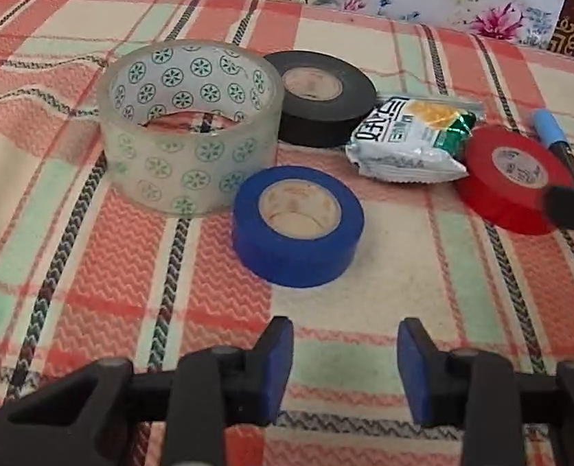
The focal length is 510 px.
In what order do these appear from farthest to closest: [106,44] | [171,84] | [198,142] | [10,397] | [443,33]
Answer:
[443,33], [106,44], [171,84], [198,142], [10,397]

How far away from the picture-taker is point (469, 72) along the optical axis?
0.364 m

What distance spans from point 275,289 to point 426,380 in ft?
0.371

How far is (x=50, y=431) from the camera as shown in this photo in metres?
0.069

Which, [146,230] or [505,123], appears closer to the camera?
[146,230]

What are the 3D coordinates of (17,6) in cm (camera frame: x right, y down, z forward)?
(-23.4, -18.6, 36.0)

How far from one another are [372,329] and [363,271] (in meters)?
0.030

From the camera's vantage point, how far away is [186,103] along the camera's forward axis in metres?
0.279

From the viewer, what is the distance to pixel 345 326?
199mm

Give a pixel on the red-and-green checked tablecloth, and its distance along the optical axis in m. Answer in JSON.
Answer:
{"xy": [11, 152], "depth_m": 0.234}

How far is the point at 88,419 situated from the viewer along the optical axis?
74mm

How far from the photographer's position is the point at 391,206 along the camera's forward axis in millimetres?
250

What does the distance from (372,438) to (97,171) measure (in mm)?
177

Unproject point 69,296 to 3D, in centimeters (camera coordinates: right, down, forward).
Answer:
(-8.8, 2.6, 19.1)

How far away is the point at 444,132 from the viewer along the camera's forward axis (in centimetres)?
24.4

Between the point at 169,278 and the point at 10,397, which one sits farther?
the point at 169,278

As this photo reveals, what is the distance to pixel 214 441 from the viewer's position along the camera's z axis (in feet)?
0.235

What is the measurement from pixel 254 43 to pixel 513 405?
31.6cm
